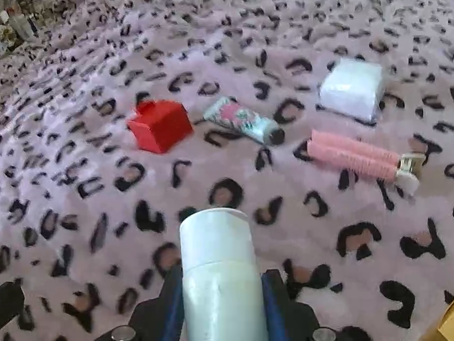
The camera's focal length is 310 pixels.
- To shift a zoomed-in viewing window from the white tissue pack over to the floral tube @ [244, 121], would the window move right or left?
= left
- To guard the white tube @ [229, 324] against a sideways collision with the white tissue pack, on which side of the white tube @ [229, 324] should a bumper go, right or left?
= right
- With a gradient filter shading the upper part of the frame, which of the white tube @ [229, 324] or the white tissue pack receives heavier shading?
= the white tissue pack
